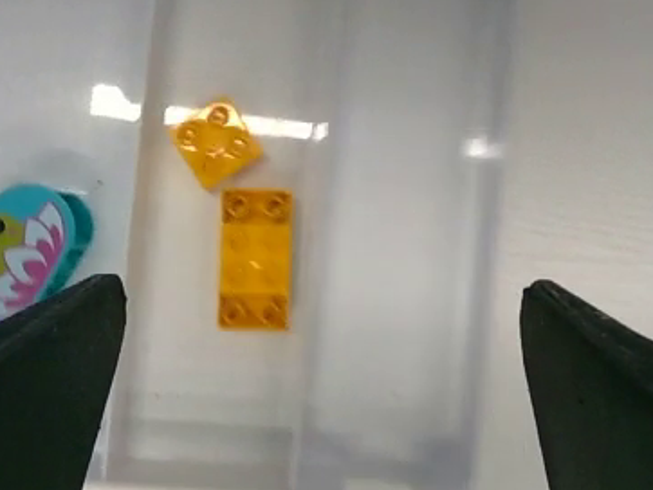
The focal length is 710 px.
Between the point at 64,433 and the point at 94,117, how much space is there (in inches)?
9.24

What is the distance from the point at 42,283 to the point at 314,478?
0.15 m

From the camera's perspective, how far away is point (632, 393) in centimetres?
9.1

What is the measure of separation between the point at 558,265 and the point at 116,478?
0.23m

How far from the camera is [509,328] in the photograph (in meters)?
0.34

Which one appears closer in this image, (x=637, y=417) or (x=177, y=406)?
(x=637, y=417)

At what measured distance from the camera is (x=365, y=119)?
13.25 inches

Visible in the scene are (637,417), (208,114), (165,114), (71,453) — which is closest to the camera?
(637,417)

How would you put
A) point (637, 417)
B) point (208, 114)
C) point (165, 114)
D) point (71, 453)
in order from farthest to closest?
1. point (165, 114)
2. point (208, 114)
3. point (71, 453)
4. point (637, 417)

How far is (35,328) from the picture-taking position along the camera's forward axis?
0.11 meters

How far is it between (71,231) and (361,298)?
5.28 inches

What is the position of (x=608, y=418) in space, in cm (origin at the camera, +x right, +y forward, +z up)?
(4.0, 9.9, -2.5)

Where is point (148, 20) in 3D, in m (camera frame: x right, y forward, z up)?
(-0.084, 0.329, 0.106)

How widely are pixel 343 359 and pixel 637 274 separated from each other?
152 millimetres

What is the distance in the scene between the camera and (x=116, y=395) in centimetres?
33.3

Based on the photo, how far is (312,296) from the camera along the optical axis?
0.34m

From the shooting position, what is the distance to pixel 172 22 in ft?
1.08

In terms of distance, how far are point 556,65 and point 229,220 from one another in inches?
6.97

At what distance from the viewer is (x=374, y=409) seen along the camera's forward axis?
34.1cm

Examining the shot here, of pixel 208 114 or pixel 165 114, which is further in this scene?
pixel 165 114

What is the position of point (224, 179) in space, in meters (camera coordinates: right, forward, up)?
(-0.048, 0.332, 0.031)

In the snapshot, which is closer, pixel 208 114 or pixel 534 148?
pixel 208 114

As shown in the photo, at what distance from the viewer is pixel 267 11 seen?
33.2 cm
